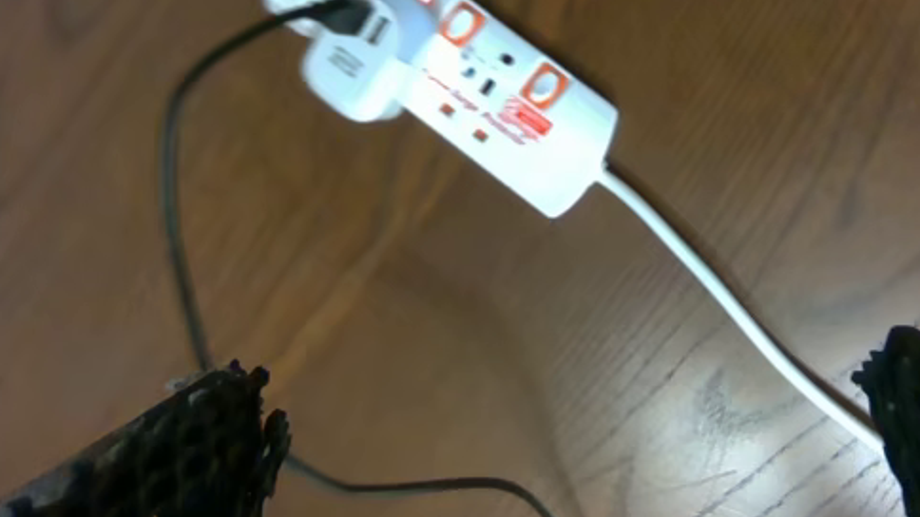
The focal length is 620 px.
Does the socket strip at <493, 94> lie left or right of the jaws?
Left

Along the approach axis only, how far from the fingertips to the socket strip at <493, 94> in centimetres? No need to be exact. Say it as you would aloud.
Twenty-three centimetres

